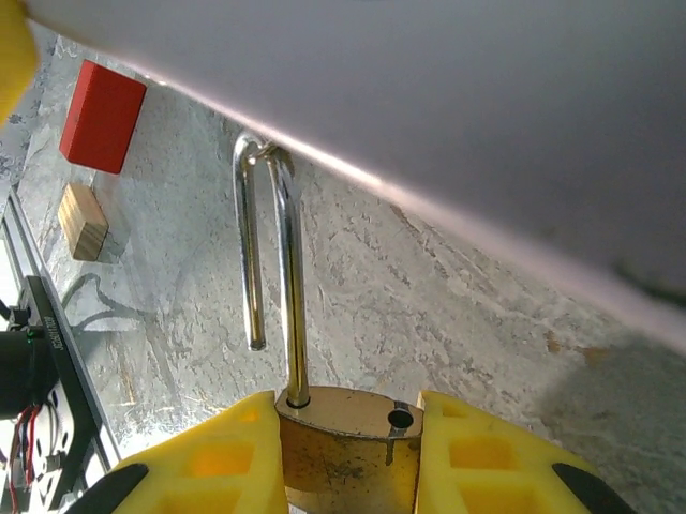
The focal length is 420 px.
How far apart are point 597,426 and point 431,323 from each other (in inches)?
1.64

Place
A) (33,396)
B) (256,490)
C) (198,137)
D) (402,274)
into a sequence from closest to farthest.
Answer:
(256,490) → (402,274) → (198,137) → (33,396)

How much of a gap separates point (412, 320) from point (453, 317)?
0.012 meters

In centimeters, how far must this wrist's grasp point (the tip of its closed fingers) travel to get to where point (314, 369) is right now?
4.2

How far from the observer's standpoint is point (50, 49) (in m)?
0.462

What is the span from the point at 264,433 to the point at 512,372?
5.6cm

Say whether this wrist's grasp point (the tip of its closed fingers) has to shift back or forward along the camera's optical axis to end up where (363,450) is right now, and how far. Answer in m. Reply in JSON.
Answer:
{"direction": "back", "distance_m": 0.017}

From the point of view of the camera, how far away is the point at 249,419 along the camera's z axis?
0.079 metres

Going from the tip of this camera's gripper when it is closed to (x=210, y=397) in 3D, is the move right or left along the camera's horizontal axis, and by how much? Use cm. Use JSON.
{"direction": "left", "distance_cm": 5.6}

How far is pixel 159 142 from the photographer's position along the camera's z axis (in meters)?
0.236

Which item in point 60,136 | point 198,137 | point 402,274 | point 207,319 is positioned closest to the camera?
point 402,274

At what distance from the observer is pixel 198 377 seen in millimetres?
177

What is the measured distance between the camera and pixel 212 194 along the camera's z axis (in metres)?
0.189

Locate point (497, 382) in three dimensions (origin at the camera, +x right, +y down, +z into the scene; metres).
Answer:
(0.035, 0.029, 0.095)

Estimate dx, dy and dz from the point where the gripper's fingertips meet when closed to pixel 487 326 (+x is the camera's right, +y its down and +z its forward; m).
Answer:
(0.033, -0.019, 0.005)

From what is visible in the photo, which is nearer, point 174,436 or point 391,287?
point 174,436

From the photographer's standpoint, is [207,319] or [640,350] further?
[207,319]

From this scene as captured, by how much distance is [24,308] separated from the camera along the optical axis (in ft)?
1.167

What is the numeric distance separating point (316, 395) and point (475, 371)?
0.128 feet

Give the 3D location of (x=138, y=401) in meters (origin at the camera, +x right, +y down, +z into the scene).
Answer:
(-0.105, 0.073, 0.211)

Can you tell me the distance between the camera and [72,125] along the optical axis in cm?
25.1

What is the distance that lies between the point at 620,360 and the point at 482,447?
34 millimetres

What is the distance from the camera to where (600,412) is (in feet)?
0.267

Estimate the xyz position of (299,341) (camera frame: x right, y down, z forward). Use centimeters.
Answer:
(-0.9, 1.7, 8.3)

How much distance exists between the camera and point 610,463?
62mm

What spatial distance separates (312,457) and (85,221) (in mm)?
253
